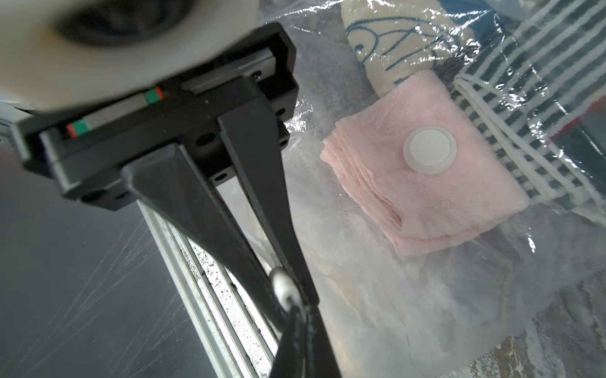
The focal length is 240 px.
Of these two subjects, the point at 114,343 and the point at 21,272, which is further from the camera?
the point at 21,272

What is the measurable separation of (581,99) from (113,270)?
0.670 meters

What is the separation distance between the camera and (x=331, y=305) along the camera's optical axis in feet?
0.977

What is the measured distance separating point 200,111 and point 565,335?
365 millimetres

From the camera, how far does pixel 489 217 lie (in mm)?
271

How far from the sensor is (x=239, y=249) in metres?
0.094

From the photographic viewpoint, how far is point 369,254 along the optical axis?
29.8 cm

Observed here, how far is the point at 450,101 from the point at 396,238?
0.179 metres

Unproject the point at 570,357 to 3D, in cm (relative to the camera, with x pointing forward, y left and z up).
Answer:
(23.1, -25.7, -15.1)

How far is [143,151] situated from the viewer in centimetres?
8.2

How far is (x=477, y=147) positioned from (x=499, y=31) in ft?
0.508

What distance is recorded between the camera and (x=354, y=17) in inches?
14.66

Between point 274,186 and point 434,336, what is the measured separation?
0.901 feet

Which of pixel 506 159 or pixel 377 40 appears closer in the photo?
pixel 506 159

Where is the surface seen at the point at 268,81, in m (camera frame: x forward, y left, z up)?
(0.107, 0.016, 0.045)

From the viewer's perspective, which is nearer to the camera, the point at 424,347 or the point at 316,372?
the point at 316,372

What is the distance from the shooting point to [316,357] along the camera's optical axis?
0.065 metres

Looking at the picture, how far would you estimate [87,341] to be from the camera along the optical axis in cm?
37.7

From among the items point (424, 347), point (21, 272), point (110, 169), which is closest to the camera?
point (110, 169)

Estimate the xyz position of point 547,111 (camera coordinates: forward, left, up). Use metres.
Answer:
(0.276, -0.288, 0.085)

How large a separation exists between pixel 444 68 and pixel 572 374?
335 mm

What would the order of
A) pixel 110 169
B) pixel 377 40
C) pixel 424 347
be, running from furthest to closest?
pixel 377 40 → pixel 424 347 → pixel 110 169

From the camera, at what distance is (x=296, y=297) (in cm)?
9.3
